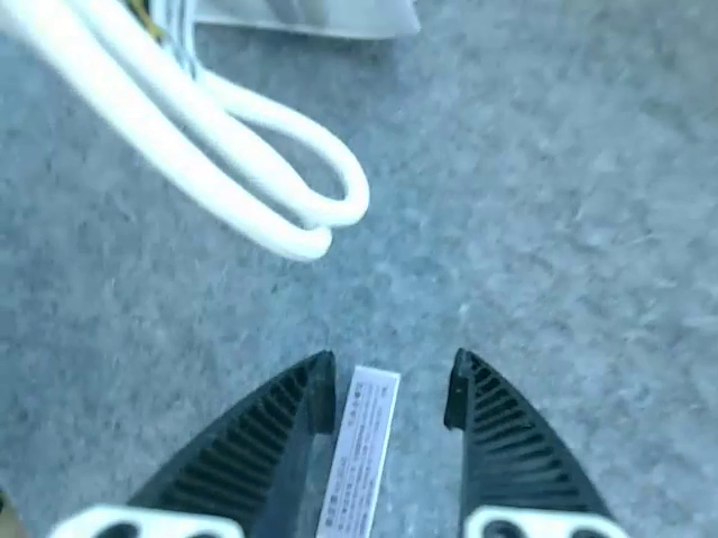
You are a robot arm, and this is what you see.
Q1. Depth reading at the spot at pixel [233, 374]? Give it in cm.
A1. 18.0

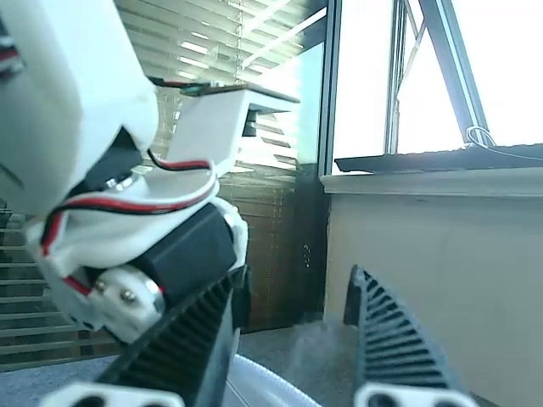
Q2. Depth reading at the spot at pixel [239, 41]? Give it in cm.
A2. 67.5

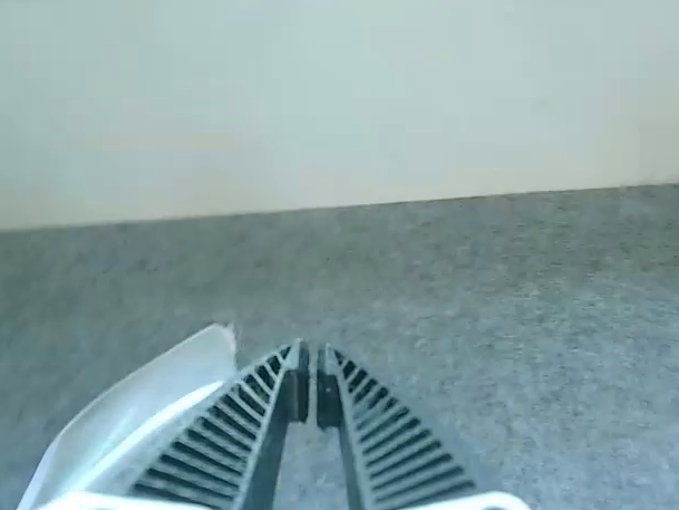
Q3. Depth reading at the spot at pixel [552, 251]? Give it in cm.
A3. 39.3

